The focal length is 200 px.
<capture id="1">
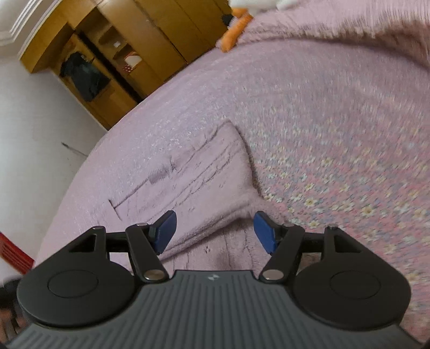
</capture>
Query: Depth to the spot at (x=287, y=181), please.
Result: 20.3 cm
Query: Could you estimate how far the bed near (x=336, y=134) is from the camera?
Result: 20.2 cm
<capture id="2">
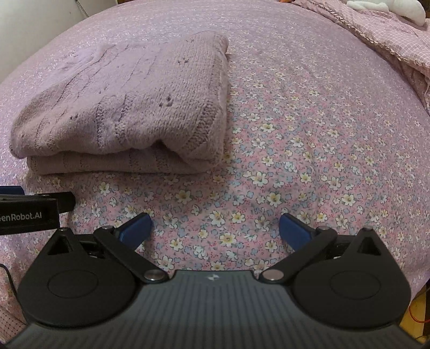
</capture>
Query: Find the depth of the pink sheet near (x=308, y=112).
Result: 20.0 cm
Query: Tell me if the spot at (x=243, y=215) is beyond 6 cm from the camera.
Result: Yes
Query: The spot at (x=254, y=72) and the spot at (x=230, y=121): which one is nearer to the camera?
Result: The spot at (x=230, y=121)
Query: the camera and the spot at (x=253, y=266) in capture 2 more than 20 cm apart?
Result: No
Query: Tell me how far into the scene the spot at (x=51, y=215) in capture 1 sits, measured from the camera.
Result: 158.3 cm
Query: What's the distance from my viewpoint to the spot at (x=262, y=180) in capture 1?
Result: 22.5 cm
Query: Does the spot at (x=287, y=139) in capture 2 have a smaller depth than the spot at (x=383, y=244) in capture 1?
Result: No
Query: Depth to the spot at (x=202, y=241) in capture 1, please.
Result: 21.2 cm
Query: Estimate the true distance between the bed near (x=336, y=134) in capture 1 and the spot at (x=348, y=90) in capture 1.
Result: 9.5 cm
